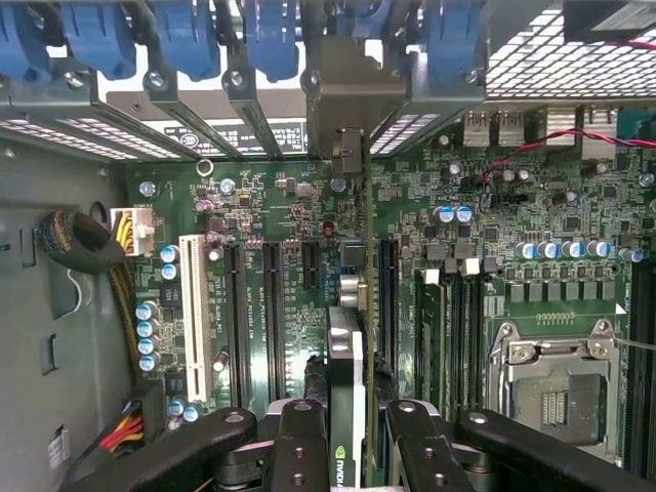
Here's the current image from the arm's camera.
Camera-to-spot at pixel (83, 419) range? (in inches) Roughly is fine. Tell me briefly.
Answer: About 7 in from the camera.
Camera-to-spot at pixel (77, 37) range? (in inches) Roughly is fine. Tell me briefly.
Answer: About 3 in from the camera.
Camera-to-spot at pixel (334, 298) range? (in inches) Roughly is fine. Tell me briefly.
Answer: About 9 in from the camera.
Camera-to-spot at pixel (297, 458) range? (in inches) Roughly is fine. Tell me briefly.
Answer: About 3 in from the camera.
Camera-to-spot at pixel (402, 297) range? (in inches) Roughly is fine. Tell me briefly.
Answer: About 9 in from the camera.
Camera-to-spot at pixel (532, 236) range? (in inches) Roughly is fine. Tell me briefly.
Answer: About 9 in from the camera.
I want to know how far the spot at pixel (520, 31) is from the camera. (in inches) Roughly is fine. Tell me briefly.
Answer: About 4 in from the camera.
